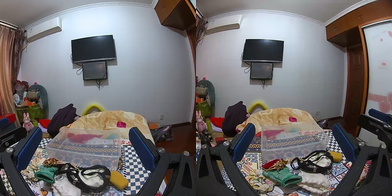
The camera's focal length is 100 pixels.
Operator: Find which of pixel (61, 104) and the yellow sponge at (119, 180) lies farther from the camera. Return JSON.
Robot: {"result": "pixel (61, 104)"}
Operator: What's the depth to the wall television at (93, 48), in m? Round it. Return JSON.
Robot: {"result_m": 1.6}
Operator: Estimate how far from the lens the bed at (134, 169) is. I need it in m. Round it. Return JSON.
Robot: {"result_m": 0.3}
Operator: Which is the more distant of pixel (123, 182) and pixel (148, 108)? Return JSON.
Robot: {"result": "pixel (148, 108)"}
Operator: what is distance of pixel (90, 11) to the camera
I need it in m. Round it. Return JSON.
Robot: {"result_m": 1.5}
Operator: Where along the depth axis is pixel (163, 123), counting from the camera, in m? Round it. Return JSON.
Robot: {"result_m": 1.7}
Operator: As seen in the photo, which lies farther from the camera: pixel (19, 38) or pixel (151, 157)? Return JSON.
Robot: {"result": "pixel (19, 38)"}
